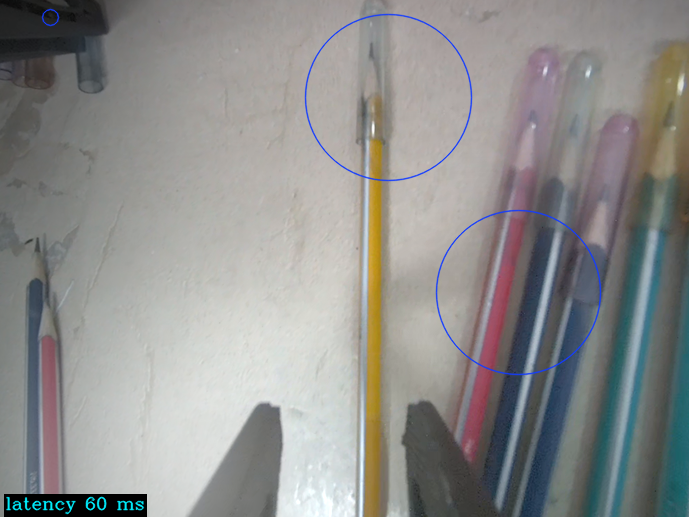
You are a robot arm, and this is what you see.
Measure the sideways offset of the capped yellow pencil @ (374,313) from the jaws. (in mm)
right 9
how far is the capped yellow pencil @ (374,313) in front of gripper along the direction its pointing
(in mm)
36
